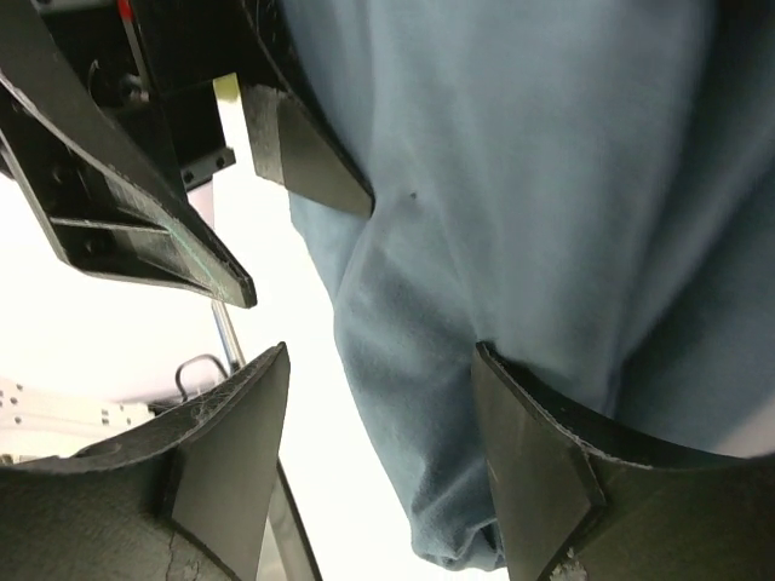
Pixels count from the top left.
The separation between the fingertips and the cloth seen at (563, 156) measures 8.0 centimeters.
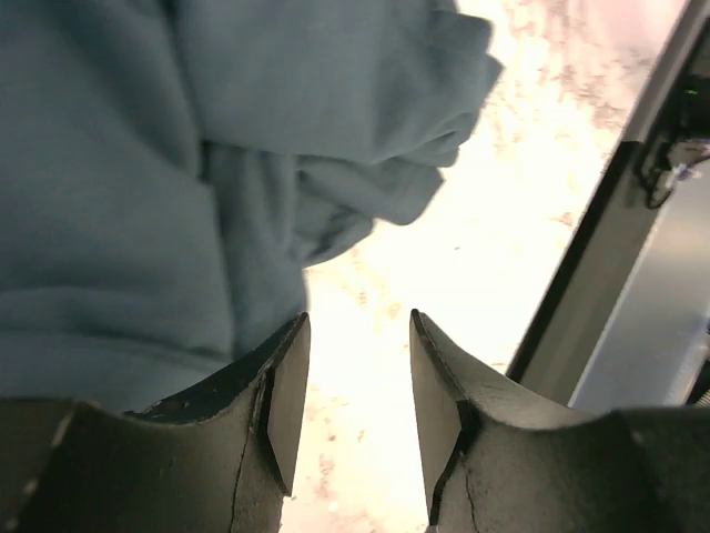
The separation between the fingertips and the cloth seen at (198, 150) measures 8.7 centimeters.
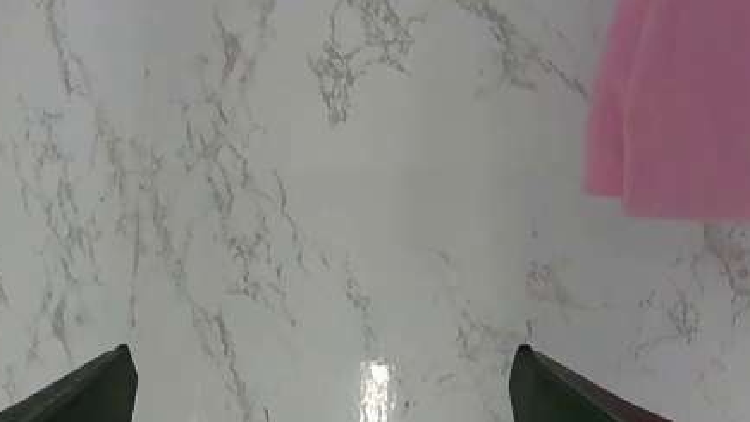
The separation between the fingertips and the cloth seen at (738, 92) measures 20.1 centimeters.
